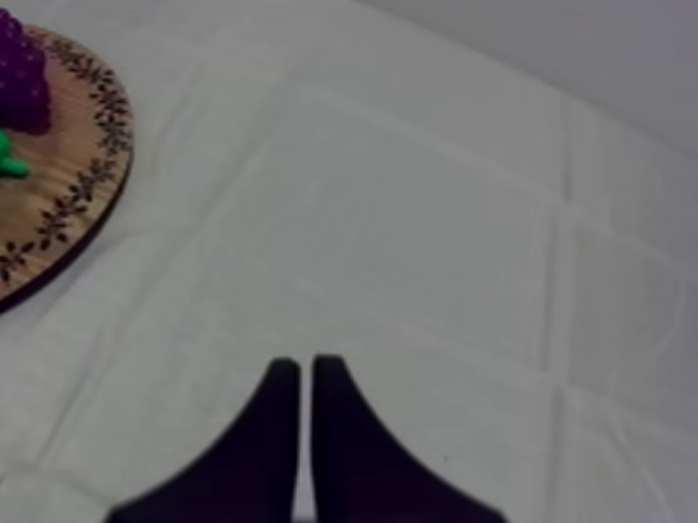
i need the depth for the spot at pixel (483, 385)
Use meters.

0.328

Does the spot at pixel (195, 27) lie beyond 0.2 m of the camera? Reply YES or NO.

YES

the depth at the spot at pixel (471, 317) in meters?

0.359

Guess how far the spot at pixel (184, 395) is from the lens. Use meters.

0.278

